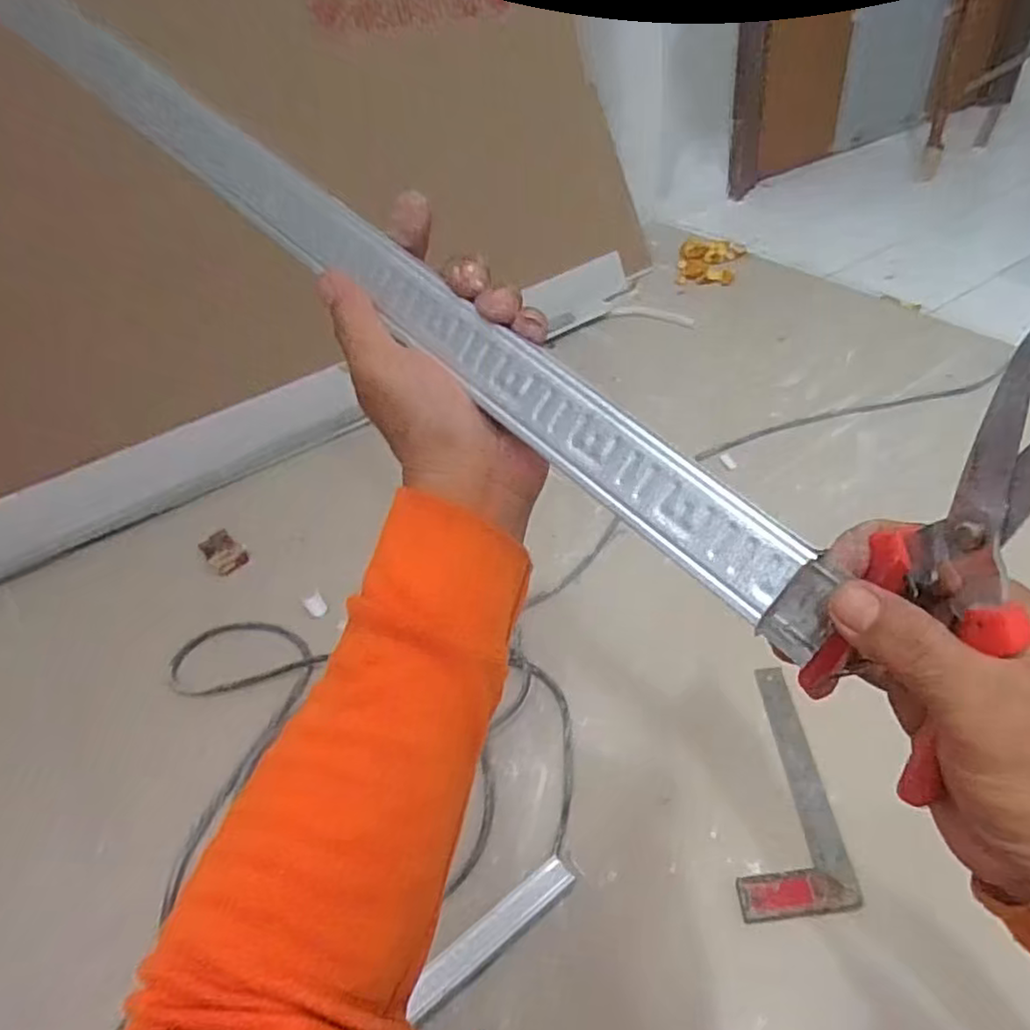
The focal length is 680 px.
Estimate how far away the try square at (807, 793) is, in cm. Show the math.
Edge pixels: (758, 669), (812, 916)
Actual size ~ 29.1 cm
Apparent size = sqrt((812 - 758)**2 + (916 - 669)**2) = 253 px
Distance from the camera = focal length * actual size / apparent size = 680 * 29.1 / 253 = 78.2 cm
